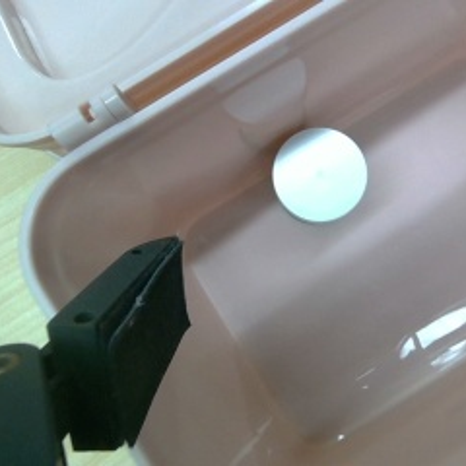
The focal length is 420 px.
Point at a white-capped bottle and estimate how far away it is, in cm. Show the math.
Pixel: (321, 175)
Endpoints: (286, 142), (352, 208)
Span in pixels = sqrt((352 - 286)^2 + (208 - 142)^2) = 93 px
True span: about 4.0 cm
Distance = focal length * true span / span in pixels = 420 * 4.0 / 93 = 18.1 cm
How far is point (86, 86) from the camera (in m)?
0.128
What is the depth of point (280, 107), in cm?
16.0
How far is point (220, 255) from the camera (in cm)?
22.7
